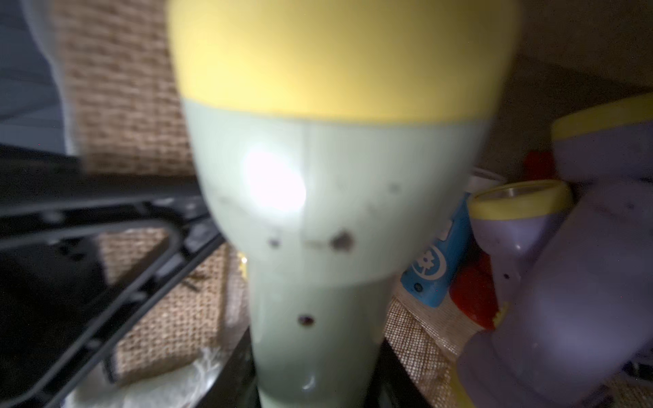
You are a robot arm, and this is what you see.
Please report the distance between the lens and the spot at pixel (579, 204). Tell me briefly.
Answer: About 10.0 cm.
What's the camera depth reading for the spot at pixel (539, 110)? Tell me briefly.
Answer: Depth: 15.9 cm.
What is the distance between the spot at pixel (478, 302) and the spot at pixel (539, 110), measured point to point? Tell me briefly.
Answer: Just about 13.6 cm.
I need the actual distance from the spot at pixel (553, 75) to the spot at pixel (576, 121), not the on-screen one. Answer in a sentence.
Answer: I get 6.8 cm.
